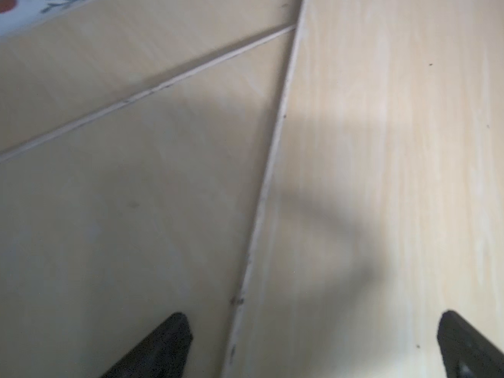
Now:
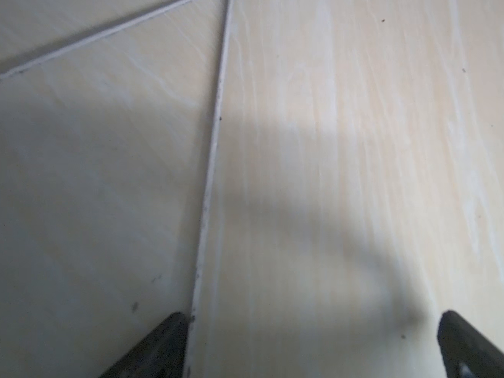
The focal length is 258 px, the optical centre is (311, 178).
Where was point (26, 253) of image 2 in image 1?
[161, 237]
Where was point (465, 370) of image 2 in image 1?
on the gripper
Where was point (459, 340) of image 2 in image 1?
on the gripper
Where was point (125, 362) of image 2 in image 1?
on the gripper
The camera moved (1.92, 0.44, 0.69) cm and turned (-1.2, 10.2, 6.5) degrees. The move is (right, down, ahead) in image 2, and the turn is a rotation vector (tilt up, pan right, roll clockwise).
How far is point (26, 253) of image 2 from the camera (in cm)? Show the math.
Same point in image 1: (161, 237)
Lens distortion: small
Without the rotation = (161, 237) rotated by (1.2, -10.2, -6.5) degrees = (102, 260)
Parallax in x = 102 - 26 = 76 px
Pixels from centre = 102 - 311 = -209 px
Depth = (focal length * move right - pixels from centre * move ahead) / parallax = (258 * 1.92 - (-209) * 0.69) / 76 = (495.36 - (-144.21)) / 76 = 639.57 / 76 = 8.4 cm
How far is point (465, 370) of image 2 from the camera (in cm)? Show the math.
Same point in image 1: it moves with the camera, so can't triangulate
Estimated depth ~ 8.1 cm
